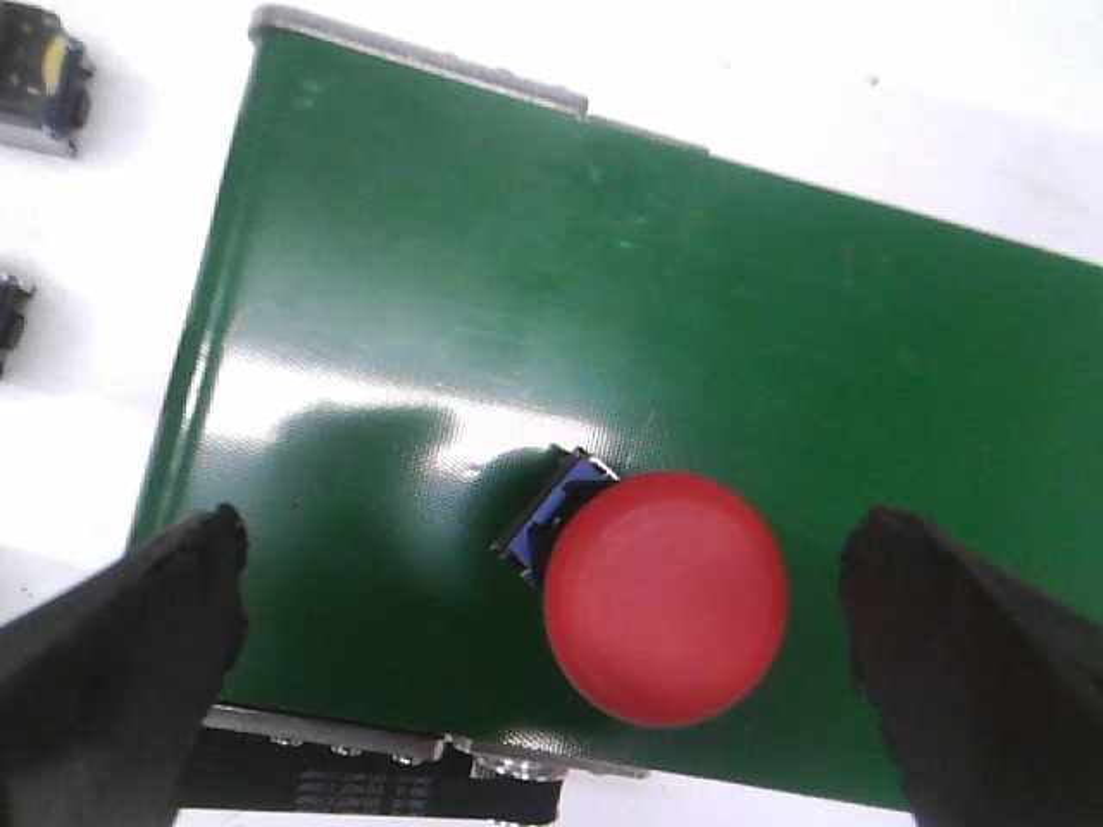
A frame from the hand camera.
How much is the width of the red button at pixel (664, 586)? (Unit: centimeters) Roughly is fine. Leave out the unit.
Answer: 4
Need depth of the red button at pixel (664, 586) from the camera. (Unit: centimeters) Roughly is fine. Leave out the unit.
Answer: 13
